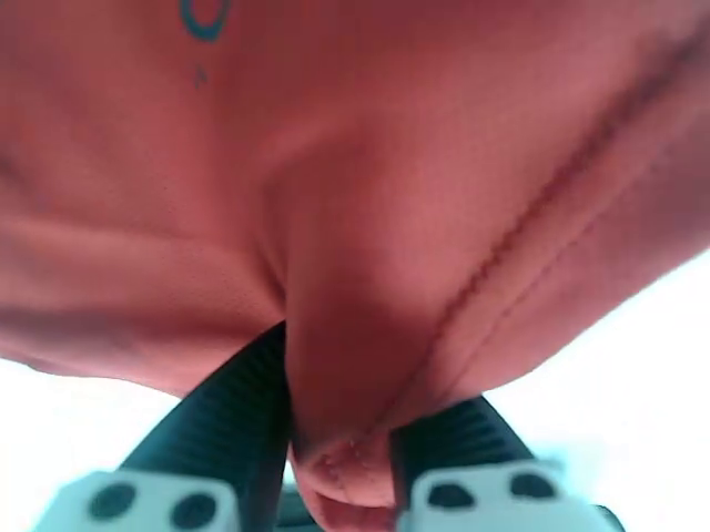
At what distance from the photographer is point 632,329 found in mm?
200

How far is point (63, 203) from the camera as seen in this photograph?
0.139m

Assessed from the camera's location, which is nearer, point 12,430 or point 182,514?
point 182,514

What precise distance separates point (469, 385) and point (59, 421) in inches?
6.20

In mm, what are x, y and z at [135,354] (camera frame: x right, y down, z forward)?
(-73, 28, 160)

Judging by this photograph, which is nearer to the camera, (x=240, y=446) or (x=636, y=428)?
(x=240, y=446)

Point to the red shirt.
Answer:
(365, 200)

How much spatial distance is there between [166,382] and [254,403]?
8.0cm

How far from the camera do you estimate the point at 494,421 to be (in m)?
0.094

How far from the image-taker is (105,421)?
0.611 feet

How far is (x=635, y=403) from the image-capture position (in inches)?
8.58

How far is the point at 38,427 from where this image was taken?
0.183m

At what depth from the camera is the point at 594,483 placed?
0.239m

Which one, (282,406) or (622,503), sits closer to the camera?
(282,406)

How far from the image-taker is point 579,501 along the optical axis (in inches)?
2.85

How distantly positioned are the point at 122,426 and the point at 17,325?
55 mm

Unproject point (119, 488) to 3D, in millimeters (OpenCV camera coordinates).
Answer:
(-36, 33, 74)
